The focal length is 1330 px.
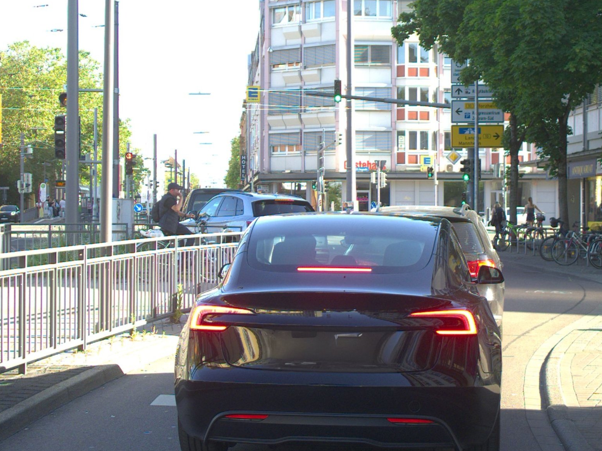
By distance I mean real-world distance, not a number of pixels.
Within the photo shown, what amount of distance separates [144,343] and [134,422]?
3.74m

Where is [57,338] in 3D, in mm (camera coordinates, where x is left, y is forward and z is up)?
(1997, 10891, -925)

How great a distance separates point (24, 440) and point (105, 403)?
1555 millimetres

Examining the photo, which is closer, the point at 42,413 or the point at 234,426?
the point at 234,426

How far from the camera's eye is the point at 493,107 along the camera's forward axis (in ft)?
161

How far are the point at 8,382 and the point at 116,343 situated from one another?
106 inches

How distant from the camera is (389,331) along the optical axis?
683 cm

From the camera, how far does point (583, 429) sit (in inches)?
353

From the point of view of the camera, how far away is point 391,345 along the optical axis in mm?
6839

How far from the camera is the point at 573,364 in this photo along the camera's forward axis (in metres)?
12.6

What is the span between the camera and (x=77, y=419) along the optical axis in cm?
914

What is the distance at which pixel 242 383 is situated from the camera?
22.8 ft

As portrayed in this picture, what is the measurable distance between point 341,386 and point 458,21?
31487mm

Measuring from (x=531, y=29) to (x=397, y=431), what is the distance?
22373 mm

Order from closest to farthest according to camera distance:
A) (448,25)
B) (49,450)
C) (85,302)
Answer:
(49,450), (85,302), (448,25)

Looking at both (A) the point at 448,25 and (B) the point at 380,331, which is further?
(A) the point at 448,25

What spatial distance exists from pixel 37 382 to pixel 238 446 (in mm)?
3724

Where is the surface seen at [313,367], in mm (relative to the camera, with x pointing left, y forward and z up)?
(-62, 6797, -721)

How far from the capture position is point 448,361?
22.3ft

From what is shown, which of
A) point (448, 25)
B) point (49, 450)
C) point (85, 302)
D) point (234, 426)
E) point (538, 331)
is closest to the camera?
point (234, 426)

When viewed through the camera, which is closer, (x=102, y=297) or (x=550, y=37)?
(x=102, y=297)

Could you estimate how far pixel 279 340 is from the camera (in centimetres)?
692

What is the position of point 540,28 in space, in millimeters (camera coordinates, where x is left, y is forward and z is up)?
(-4975, 27630, 4067)
